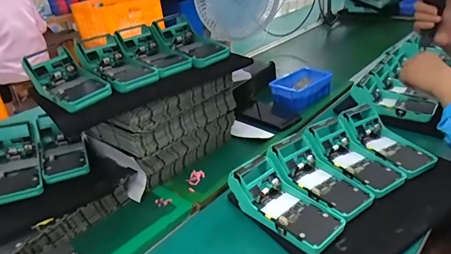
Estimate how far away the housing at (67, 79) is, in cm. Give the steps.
Edges: (32, 55), (92, 104)
Real size ≈ 12.9 cm
Size in the image = √((92 - 32)² + (104 - 55)²) = 77 px
Focal length ≈ 360 px
Distance from the camera = focal length × real size / size in the image = 360 × 12.9 / 77 = 60.3 cm
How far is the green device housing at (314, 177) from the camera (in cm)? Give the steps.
Edges: (275, 143), (359, 214)
Real size ≈ 18.0 cm
Size in the image = √((359 - 275)² + (214 - 143)²) = 110 px
Distance from the camera = focal length × real size / size in the image = 360 × 18.0 / 110 = 58.9 cm
